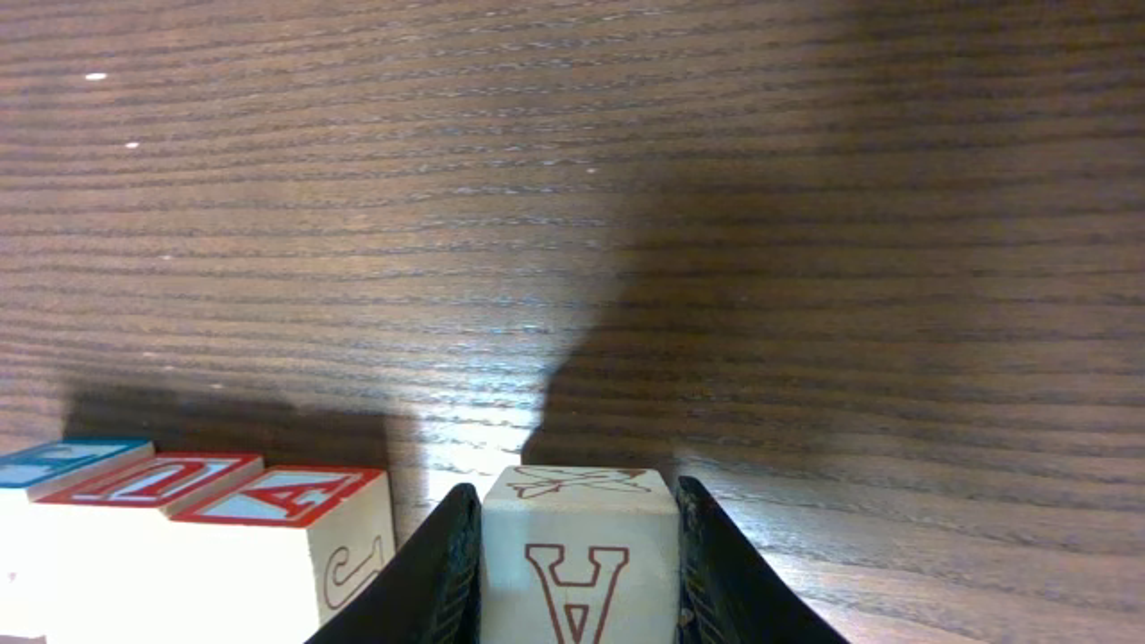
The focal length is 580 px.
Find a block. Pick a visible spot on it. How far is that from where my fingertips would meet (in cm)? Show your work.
Where the fingertips would meet: at (565, 532), depth ≈ 9.5 cm
Block: at (578, 521), depth ≈ 8.1 cm
Ahead = object depth - fingertip depth = 8.1 - 9.5 = -1.4 cm
Right of the fingertips ≈ 0.2 cm
Down from the fingertips ≈ -0.7 cm
Total distance = √(ahead² + right² + down²) = √((-1.4)² + 0.2² + (-0.7)²) = 1.6 cm
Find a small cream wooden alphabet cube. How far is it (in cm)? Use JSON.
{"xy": [283, 542], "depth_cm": 9.9}
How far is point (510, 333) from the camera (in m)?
0.118
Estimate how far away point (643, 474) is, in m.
0.105
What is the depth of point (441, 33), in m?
0.114
